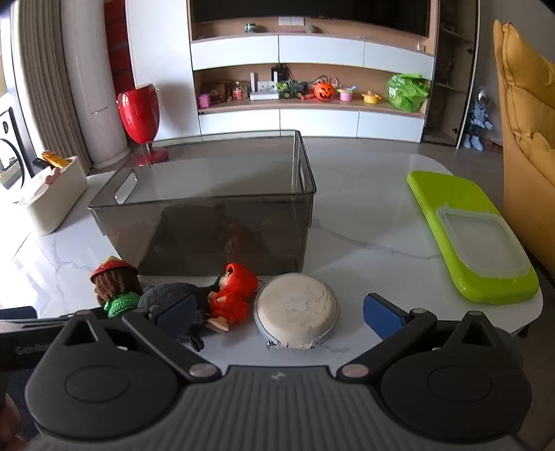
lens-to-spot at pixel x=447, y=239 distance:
397 mm
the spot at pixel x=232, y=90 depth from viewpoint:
1615 mm
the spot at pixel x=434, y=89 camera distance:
1496 mm
